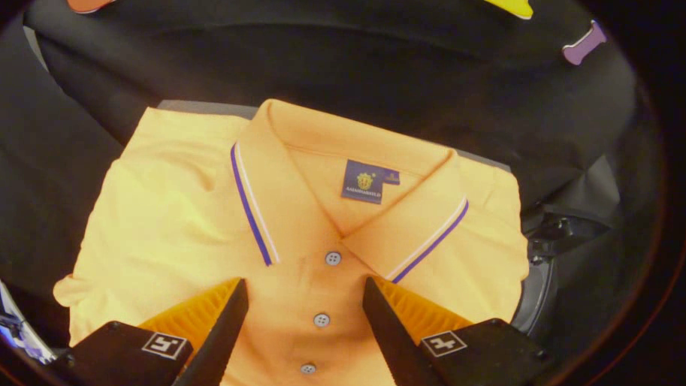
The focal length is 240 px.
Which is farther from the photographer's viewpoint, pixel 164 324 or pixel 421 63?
pixel 421 63

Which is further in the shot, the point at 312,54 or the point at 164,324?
the point at 312,54

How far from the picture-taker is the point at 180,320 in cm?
7.5

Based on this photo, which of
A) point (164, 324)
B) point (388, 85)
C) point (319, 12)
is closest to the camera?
point (164, 324)

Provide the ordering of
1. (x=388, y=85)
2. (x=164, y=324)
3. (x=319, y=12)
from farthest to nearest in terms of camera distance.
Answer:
1. (x=388, y=85)
2. (x=319, y=12)
3. (x=164, y=324)

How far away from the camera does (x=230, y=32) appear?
369 millimetres

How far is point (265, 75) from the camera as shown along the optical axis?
51.9 centimetres

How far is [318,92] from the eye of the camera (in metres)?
0.580

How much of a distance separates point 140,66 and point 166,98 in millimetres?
165

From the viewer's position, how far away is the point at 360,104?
0.613 meters

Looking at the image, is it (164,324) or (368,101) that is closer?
(164,324)

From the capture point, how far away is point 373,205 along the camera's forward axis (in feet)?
0.521

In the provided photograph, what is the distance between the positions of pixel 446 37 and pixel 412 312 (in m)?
0.542

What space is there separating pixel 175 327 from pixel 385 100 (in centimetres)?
65.1

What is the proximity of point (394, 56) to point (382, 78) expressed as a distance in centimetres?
8.0

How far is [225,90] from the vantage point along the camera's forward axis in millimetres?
551

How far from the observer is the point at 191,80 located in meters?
0.495

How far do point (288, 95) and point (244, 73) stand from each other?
0.140 meters

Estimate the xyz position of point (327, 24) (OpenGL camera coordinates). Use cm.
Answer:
(-1.3, 38.9, -37.1)

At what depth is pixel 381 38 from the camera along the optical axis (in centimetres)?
40.1

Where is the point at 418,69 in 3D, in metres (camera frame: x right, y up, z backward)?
(0.187, 0.324, -0.473)

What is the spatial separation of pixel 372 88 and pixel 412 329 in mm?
594

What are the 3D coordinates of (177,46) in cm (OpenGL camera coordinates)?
(-38.0, 41.3, -37.1)
